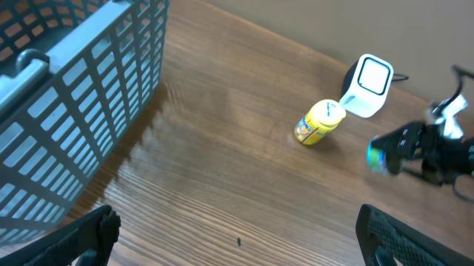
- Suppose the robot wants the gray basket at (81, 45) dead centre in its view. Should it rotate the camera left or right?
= left
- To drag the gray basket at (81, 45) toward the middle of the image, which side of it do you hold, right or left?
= right
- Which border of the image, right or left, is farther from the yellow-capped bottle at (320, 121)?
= left
